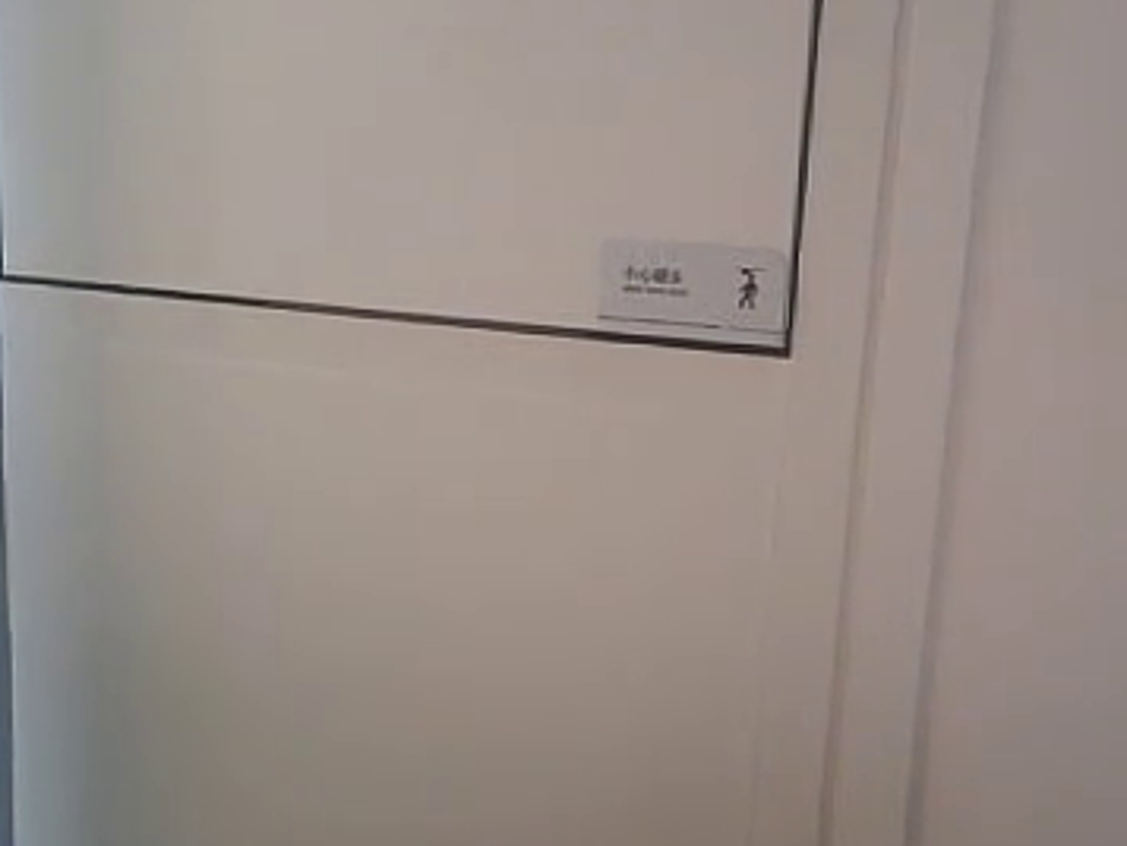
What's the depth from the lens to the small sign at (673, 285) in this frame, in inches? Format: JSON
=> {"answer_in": 46.9}
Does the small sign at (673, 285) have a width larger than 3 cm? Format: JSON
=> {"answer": true}
